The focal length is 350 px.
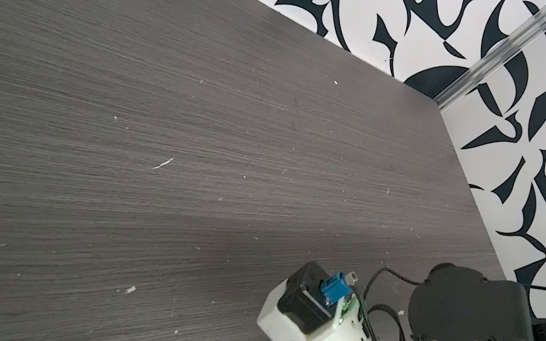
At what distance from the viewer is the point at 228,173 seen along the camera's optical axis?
1.366ft

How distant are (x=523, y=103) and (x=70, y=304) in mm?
892

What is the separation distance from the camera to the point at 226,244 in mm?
372

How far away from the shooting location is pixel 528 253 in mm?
658

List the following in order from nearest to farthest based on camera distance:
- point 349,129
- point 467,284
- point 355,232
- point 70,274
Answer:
point 467,284
point 70,274
point 355,232
point 349,129

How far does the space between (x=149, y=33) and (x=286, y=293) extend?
352 millimetres

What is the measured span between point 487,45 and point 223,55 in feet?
2.216

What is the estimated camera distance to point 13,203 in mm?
311

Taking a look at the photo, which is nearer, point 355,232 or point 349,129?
point 355,232

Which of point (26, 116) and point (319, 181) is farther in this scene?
point (319, 181)

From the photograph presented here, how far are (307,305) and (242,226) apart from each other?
7.10 inches

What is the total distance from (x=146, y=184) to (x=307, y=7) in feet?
1.542

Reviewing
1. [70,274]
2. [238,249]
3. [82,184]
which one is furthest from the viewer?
[238,249]

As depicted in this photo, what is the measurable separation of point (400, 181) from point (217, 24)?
0.374 metres

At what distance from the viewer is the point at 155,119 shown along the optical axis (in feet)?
1.331

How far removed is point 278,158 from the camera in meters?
0.466

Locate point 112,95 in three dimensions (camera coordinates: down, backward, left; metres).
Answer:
(-0.067, -0.395, 0.147)

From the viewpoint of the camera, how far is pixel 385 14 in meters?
0.695

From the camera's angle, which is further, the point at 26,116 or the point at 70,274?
the point at 26,116

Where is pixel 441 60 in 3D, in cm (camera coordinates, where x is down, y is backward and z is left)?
(-26.5, -80.5, -42.3)

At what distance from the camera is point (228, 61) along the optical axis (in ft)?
1.667

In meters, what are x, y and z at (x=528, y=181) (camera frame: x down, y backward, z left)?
(0.021, -0.683, -0.591)

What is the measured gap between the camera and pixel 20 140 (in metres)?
0.336
